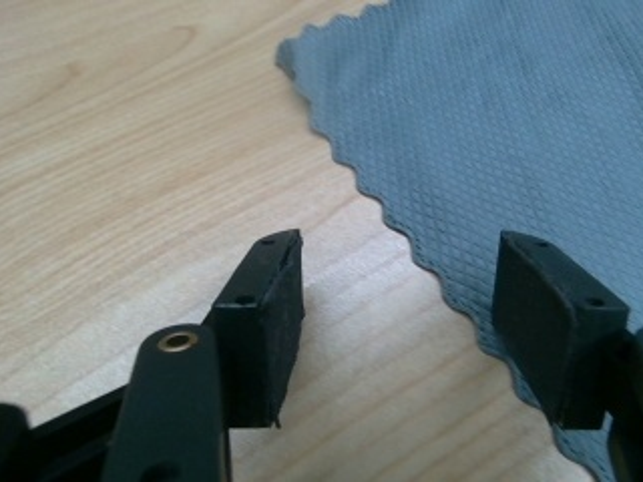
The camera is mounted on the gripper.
> how far is the surface at (282, 73) from the scalloped cloth located at (585, 129) in real life
Answer in a sentence.
The scalloped cloth located at (585, 129) and the surface at (282, 73) are 10.3 centimetres apart.
> I'd like to know which is nearer the camera: the surface at (326, 440) or the scalloped cloth located at (585, 129). Answer in a sentence.
Looking at the surface at (326, 440) and the scalloped cloth located at (585, 129), what sits nearer the lens is the surface at (326, 440).
> please estimate depth for the surface at (61, 282)
Answer in a sentence.
Looking through the camera, the surface at (61, 282) is about 11.9 centimetres away.
> Report the depth value at the surface at (282, 73). Answer in a sentence.
The photo places the surface at (282, 73) at a depth of 15.3 centimetres.
> Estimate the camera's range to the surface at (189, 185). Answer in a sentence.
The distance between the camera and the surface at (189, 185) comes out to 13.2 centimetres.
> Find the depth of the surface at (451, 43). Answer in a sentence.
From the viewpoint of this photo, the surface at (451, 43) is 15.6 centimetres away.
